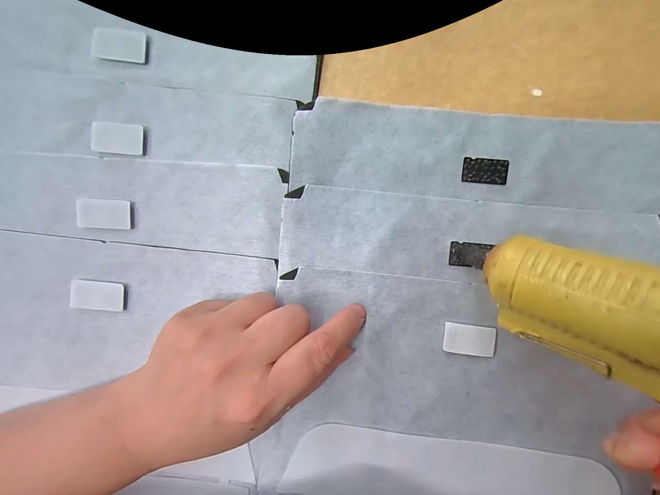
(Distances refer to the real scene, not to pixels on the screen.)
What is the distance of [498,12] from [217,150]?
0.671 feet

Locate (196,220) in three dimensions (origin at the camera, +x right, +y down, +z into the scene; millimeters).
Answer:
(-89, -18, 187)

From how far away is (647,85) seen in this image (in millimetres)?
182

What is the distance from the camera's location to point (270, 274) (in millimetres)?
189

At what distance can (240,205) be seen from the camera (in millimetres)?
186

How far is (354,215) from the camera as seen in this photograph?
0.615 feet

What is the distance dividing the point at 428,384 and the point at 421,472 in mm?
60

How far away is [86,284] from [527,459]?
0.309 metres

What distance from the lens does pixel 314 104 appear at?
0.589ft

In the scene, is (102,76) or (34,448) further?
(102,76)

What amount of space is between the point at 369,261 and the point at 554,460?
0.572 ft

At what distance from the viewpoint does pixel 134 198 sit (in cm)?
18.8

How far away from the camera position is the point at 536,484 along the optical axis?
0.183 metres

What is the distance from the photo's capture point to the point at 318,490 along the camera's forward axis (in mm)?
192

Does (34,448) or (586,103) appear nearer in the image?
(34,448)

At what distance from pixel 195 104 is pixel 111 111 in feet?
0.183

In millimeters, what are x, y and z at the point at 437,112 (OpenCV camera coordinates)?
(70, -88, 183)

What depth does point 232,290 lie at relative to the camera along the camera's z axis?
0.190m

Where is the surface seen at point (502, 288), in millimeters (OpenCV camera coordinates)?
(90, 21, 147)

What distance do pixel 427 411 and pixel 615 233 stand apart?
16.8cm
